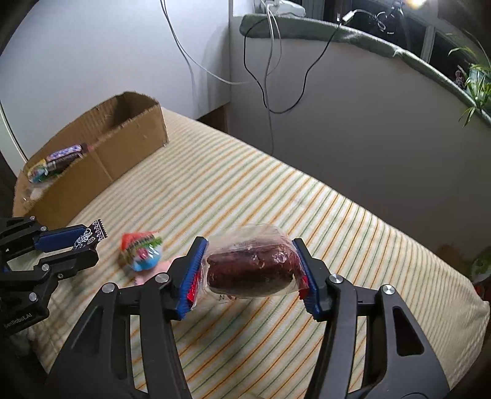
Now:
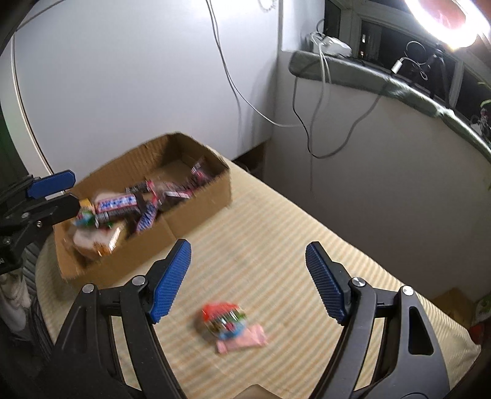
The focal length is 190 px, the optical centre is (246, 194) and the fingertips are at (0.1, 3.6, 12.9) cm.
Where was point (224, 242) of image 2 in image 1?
[155, 174]
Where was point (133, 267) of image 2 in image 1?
[77, 209]
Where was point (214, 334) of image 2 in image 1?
[131, 266]
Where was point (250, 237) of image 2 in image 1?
[181, 167]
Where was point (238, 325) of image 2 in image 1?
[154, 253]
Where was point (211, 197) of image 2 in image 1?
[142, 133]
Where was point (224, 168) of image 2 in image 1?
[155, 105]
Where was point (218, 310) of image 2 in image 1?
[135, 237]
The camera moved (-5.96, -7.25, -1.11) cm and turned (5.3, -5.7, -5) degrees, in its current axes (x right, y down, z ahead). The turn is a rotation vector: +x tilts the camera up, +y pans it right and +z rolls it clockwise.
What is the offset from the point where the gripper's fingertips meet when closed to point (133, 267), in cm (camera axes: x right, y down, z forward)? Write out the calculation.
In image 1: (77, 209)
Lens distortion: too large to triangulate
Depth by eye ~ 18.8 cm
Right of the camera ~ -13.8 cm
Down from the camera ~ 9.0 cm
From the fingertips = (right, down, depth) - fingertips = (-13.8, 9.0, 18.8) - (0.1, 3.6, 12.9) = (-13.9, 5.4, 5.9) cm
Would closing now pinch that exact spot? no
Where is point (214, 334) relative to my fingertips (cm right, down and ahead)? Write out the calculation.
In image 1: (131, 266)
Lens distortion: too large to triangulate
Depth by eye ~ 14.2 cm
Right of the camera ~ -3.0 cm
Down from the camera ~ 13.4 cm
From the fingertips = (right, down, depth) - fingertips = (-3.0, 13.4, 14.2) - (0.1, 3.6, 12.9) = (-3.1, 9.8, 1.3) cm
Would closing now pinch that exact spot? no
